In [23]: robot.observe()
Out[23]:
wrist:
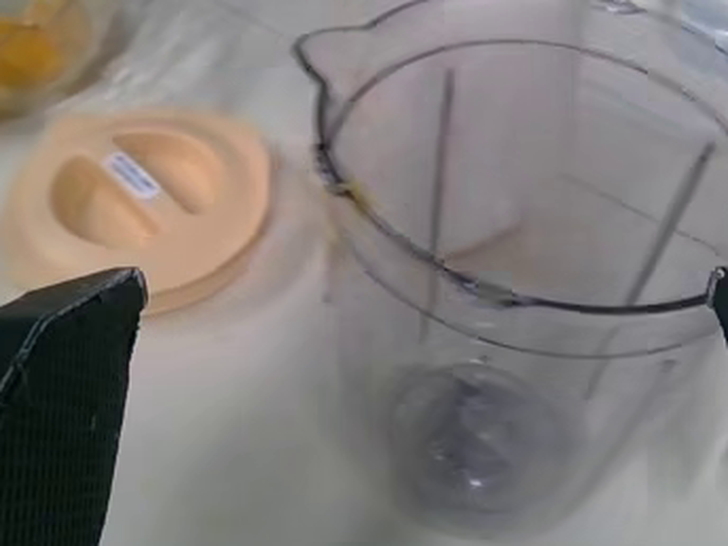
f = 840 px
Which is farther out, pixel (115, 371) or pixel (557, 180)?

pixel (557, 180)

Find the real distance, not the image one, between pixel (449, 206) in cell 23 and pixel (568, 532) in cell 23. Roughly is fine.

~13 cm

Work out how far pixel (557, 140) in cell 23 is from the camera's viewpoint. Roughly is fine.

~29 cm

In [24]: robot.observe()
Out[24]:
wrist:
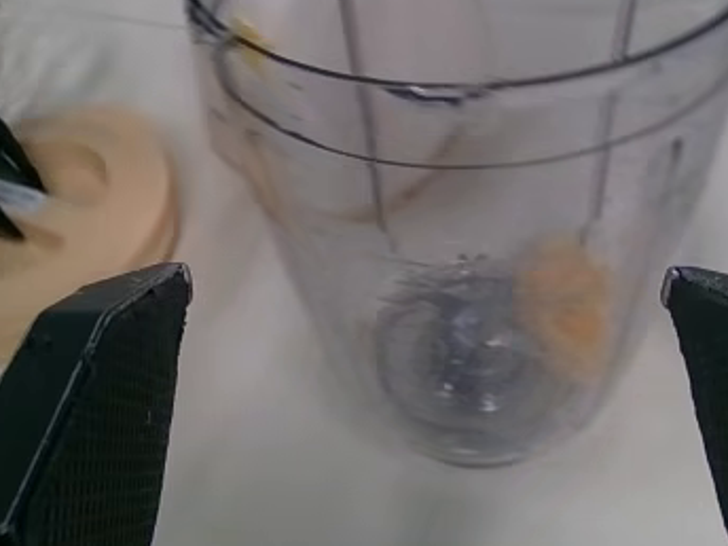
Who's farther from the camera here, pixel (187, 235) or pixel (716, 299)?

pixel (187, 235)

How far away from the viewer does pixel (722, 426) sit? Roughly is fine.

~9 cm

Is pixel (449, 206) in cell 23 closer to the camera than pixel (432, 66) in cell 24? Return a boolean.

false

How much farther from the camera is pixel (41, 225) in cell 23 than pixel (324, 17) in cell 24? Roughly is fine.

15 cm

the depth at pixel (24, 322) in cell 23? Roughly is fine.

~7 cm

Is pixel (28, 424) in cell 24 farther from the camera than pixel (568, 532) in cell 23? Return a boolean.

false

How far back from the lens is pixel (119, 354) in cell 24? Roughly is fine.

~8 cm

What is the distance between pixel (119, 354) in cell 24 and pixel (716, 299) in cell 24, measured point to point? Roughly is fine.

~6 cm

